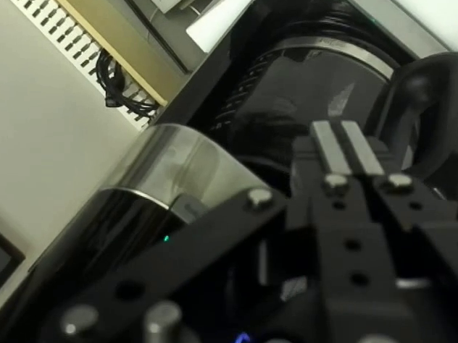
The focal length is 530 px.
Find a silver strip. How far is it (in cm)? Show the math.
Location: (304, 42)
Endpoints: (286, 39), (390, 66)
Size in the image = sqrt((390 - 286)**2 + (66 - 39)**2) = 107 px
Physical size ~ 7.7 cm
Distance from the camera = focal length * physical size / size in the image = 530 * 7.7 / 107 = 38.1 cm
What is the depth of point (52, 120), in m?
0.575
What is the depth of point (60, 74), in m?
0.613
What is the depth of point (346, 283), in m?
0.088
